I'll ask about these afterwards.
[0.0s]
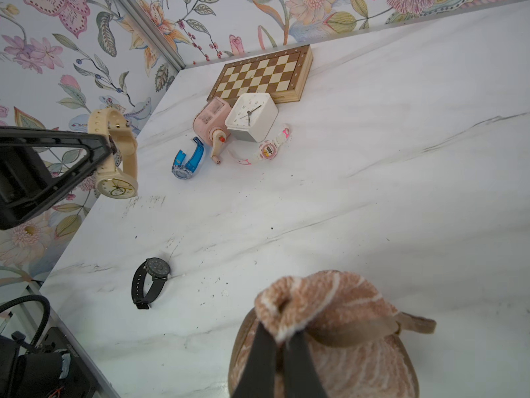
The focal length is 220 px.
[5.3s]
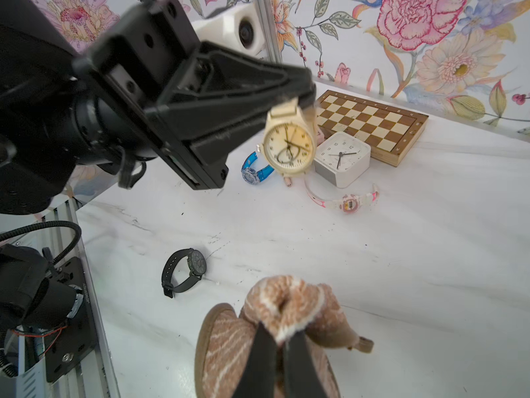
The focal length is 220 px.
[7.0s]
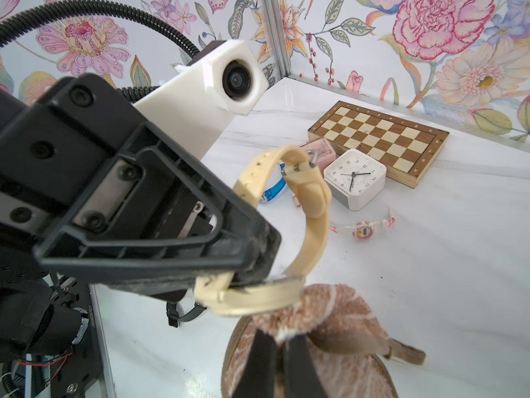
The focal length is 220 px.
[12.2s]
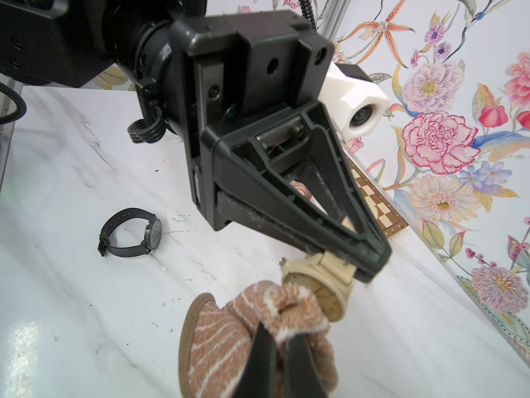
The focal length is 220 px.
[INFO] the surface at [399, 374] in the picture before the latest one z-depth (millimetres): 254
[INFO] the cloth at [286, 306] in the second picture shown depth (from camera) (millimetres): 78
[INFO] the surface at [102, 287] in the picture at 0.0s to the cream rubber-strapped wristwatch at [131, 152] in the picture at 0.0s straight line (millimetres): 383
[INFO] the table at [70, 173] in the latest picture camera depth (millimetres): 368
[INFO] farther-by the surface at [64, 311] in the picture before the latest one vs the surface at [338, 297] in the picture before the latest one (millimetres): 293
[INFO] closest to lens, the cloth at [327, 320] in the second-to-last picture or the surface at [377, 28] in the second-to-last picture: cloth at [327, 320] in the second-to-last picture
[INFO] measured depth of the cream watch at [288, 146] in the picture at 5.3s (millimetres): 120
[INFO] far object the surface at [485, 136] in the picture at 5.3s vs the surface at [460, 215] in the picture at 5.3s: surface at [485, 136] in the picture at 5.3s
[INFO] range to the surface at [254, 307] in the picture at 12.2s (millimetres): 91
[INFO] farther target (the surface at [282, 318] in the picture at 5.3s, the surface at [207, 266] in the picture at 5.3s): surface at [207, 266] in the picture at 5.3s
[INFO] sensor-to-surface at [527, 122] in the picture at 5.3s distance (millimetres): 380
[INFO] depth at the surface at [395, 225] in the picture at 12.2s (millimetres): 466
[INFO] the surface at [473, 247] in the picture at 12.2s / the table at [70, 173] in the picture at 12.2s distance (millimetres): 783
